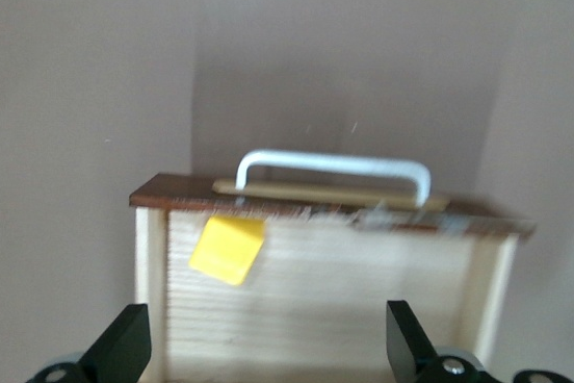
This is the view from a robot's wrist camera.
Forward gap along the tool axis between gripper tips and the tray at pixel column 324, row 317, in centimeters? Around 24.8 cm.
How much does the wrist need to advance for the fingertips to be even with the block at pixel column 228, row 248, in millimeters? Around 173 mm.
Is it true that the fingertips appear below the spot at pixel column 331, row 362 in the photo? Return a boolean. False.
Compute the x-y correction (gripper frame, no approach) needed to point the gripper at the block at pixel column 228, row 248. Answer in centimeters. Left by 4.4 cm; down by 3.2 cm.
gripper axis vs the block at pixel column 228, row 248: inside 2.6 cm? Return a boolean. False
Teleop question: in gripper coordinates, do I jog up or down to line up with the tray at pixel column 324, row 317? Down.
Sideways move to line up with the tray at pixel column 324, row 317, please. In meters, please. Right by 0.045 m.
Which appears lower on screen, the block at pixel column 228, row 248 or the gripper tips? The gripper tips.
